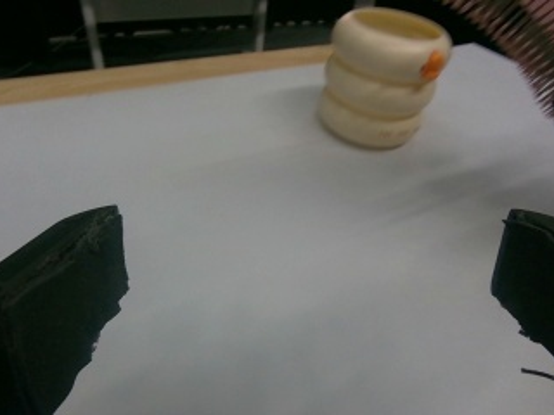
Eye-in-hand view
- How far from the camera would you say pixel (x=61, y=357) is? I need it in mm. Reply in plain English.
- From the viewpoint of this photo, pixel (x=61, y=357) is 66 mm away.
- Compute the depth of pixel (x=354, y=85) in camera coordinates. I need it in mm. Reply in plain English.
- Measured from the camera, pixel (x=354, y=85) is 320 mm away.
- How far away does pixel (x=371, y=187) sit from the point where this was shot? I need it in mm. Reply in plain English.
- Pixel (x=371, y=187) is at a depth of 313 mm.
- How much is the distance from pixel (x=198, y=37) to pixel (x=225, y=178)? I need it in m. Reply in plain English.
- A string stretched from pixel (x=198, y=37) to pixel (x=225, y=178) would measure 2.039 m.
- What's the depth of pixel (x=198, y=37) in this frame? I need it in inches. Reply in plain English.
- Pixel (x=198, y=37) appears at a camera distance of 81.6 in.
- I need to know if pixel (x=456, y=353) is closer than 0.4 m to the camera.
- Yep.
